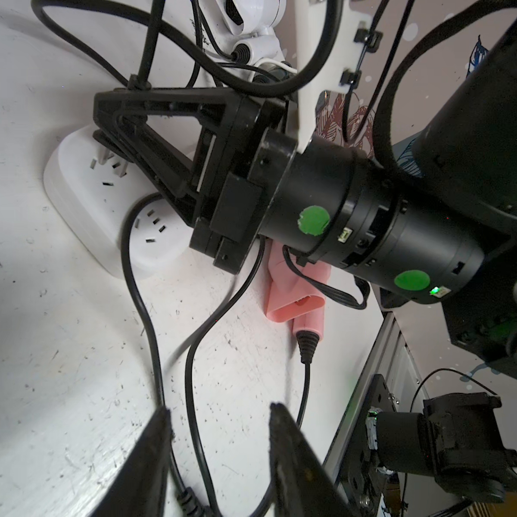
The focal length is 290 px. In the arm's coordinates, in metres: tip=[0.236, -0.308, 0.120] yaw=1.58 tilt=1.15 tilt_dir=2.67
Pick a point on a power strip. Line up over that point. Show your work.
Power strip: pixel (96, 185)
Spot straight below the gripper: (83, 415)
Gap right in the image ≈ -0.030 m (measured in the arm's xy plane; from this camera angle, the point appears right of the landing spot)
Gap up in the image ≈ 0.114 m
Image right, in the arm's axes = (cos(yaw), sin(yaw)) = (cos(1.58), sin(1.58)) = (-0.009, 1.000)
Image up, in the arm's axes = (-sin(yaw), cos(yaw)) = (-1.000, -0.009)
Move = gap right × image right + gap up × image up = -0.030 × (-0.009, 1.000) + 0.114 × (-1.000, -0.009) = (-0.114, -0.031) m
New position = tip + move = (0.236, -0.308) + (-0.114, -0.031) = (0.122, -0.339) m
Distance to move = √((-0.114)² + (-0.031)²) = 0.118 m
Lined up already (within 0.02 m)? 0.118 ≥ 0.02, so no
